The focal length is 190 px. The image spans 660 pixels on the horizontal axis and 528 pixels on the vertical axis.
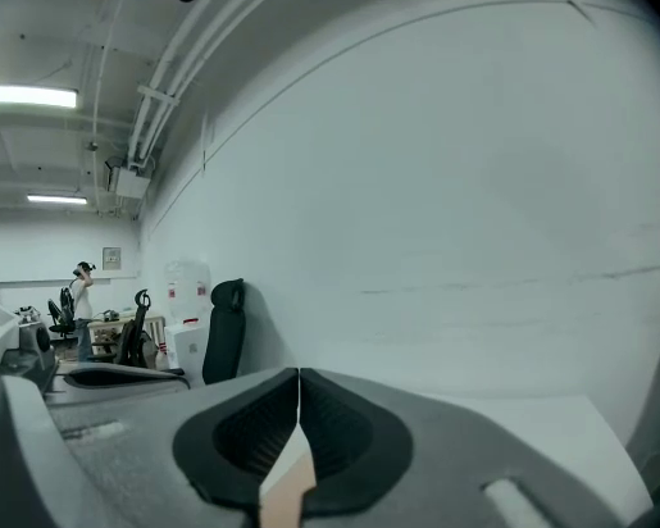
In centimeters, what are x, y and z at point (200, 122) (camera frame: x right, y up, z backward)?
(-123.6, 144.5, -141.8)

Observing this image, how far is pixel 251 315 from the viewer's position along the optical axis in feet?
3.015

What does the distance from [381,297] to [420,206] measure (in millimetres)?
293

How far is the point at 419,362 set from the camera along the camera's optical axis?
20.43 inches

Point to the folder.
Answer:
(288,496)

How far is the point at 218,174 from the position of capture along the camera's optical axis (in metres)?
1.146

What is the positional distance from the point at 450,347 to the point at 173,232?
2.396 m

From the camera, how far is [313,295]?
722 mm

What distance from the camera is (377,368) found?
582 mm

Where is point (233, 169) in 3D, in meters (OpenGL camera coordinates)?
(-0.579, 0.593, -1.039)

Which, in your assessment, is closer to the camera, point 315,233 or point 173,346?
point 315,233

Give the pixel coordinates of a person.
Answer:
(81, 291)

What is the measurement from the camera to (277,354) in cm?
82.2

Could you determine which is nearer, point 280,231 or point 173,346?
point 280,231

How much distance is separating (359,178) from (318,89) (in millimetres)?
543

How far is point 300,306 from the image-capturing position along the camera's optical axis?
2.473 ft

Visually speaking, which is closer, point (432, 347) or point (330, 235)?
point (432, 347)

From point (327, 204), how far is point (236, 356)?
0.707 metres

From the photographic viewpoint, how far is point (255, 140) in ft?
3.076
